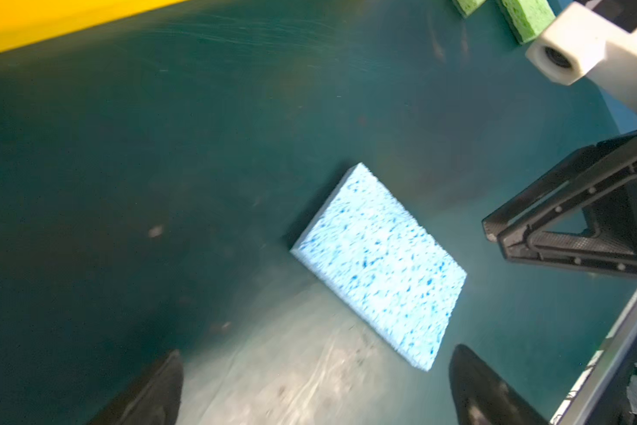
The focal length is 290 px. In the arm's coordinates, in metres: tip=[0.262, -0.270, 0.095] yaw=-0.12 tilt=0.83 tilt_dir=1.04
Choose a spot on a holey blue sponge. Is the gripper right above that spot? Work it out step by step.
Holey blue sponge: at (371, 254)
Spot straight below the gripper: (250, 324)
Offset right in the picture ≈ 0.074 m
Offset up in the picture ≈ 0.037 m
Picture right, in the arm's axes = (cos(yaw), sin(yaw)) = (cos(-0.12), sin(-0.12)) = (0.993, -0.120)
Picture up, in the arm's axes = (-sin(yaw), cos(yaw)) = (0.120, 0.993)
Move = offset right * picture right + offset up * picture up = 0.074 * (0.993, -0.120) + 0.037 * (0.120, 0.993) = (0.078, 0.028) m
Goal = tip + move = (0.262, -0.270) + (0.078, 0.028) = (0.340, -0.242) m
Distance to move = sqrt(0.078^2 + 0.028^2) = 0.083 m
Lined up (within 0.02 m)? 0.083 >= 0.02, so no
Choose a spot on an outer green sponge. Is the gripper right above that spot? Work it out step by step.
Outer green sponge: at (525, 3)
Spot straight below the gripper: (250, 324)
Offset right in the picture ≈ 0.306 m
Offset up in the picture ≈ 0.319 m
Picture right, in the arm's axes = (cos(yaw), sin(yaw)) = (cos(-0.12), sin(-0.12)) = (0.993, -0.120)
Picture up, in the arm's axes = (-sin(yaw), cos(yaw)) = (0.120, 0.993)
Move = offset right * picture right + offset up * picture up = 0.306 * (0.993, -0.120) + 0.319 * (0.120, 0.993) = (0.342, 0.280) m
Goal = tip + move = (0.262, -0.270) + (0.342, 0.280) = (0.604, 0.010) m
Distance to move = sqrt(0.342^2 + 0.280^2) = 0.442 m
Lined up (within 0.02 m)? 0.442 >= 0.02, so no
